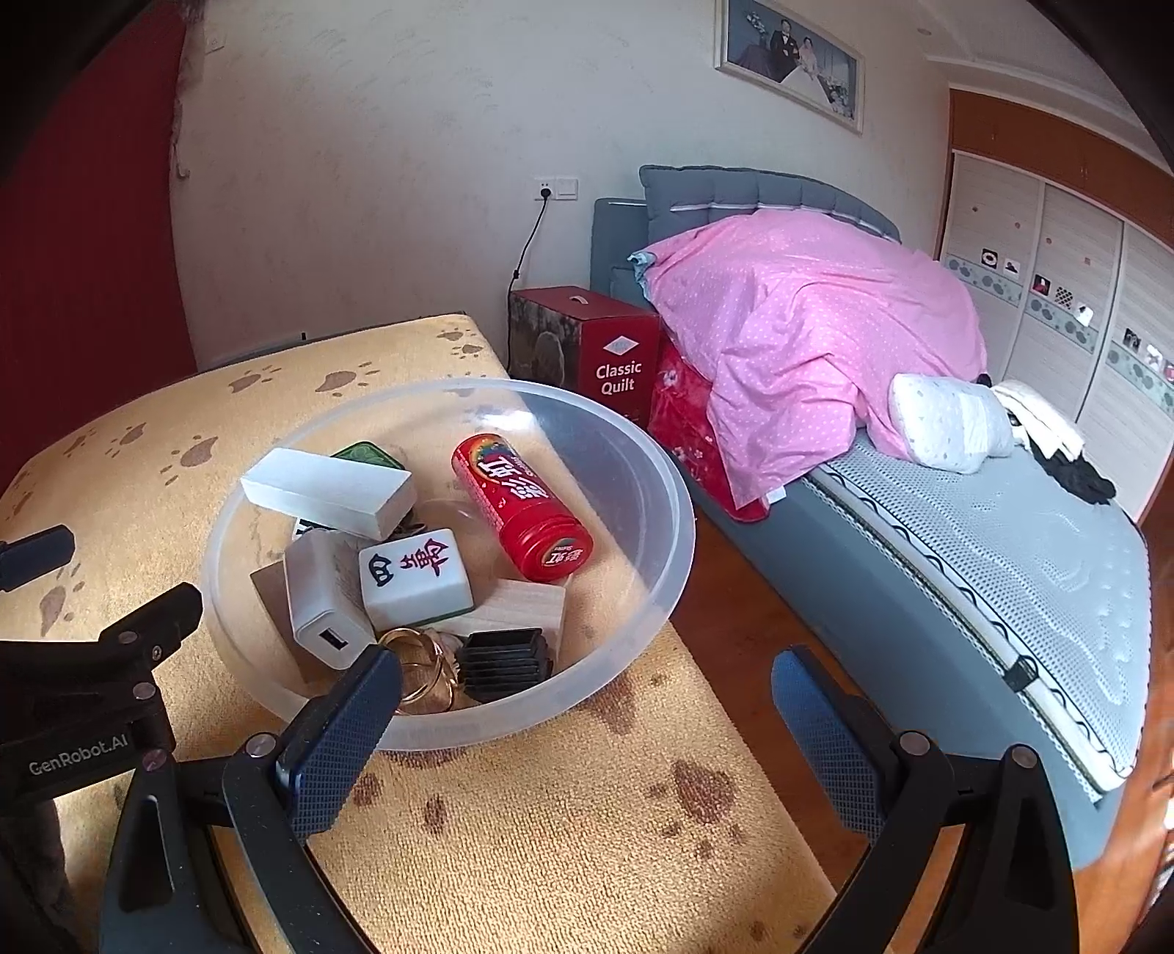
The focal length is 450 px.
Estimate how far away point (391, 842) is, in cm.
10.7
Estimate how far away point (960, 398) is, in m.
0.88
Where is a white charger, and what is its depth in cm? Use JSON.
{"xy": [323, 599], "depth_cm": 12.6}
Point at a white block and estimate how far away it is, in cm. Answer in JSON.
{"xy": [327, 490], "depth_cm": 16.6}
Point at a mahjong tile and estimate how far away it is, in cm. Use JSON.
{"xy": [415, 573], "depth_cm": 15.1}
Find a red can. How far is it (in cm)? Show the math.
Position in the image: (525, 507)
Edge pixels: (493, 529), (544, 483)
Span in pixels = √((544 − 493)² + (529 − 483)²) = 69 px
True span ≈ 3.0 cm
Depth = focal length × true span ÷ span in pixels = 450 × 3.0 ÷ 69 = 19.6 cm
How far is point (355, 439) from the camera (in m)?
0.25
